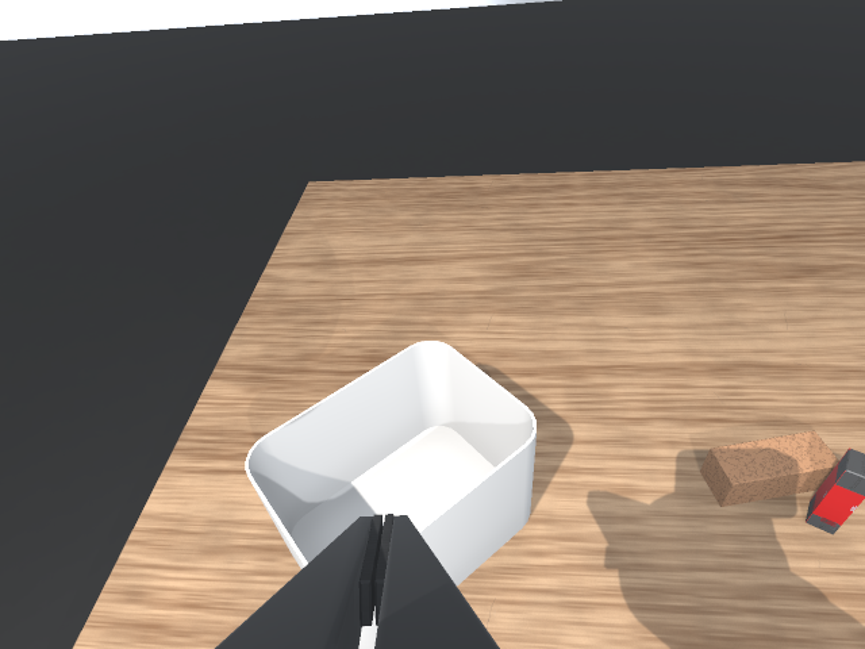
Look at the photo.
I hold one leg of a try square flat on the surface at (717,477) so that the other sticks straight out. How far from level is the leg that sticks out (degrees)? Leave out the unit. 0
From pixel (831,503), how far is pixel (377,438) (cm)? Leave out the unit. 36.3
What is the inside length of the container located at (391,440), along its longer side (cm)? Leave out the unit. 18.0
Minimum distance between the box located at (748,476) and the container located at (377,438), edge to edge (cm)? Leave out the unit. 15.4
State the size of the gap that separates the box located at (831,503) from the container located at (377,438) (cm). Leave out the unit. 21.9
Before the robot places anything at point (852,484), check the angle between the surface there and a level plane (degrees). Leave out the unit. 90
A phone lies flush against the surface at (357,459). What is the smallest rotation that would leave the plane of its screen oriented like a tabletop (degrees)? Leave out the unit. 90
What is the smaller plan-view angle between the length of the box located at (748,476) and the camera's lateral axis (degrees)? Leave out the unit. 8
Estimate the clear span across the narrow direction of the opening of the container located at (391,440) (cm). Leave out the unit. 13.0
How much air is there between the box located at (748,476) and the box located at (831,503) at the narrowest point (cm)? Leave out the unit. 0.8
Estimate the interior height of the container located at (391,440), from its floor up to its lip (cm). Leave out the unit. 11.6
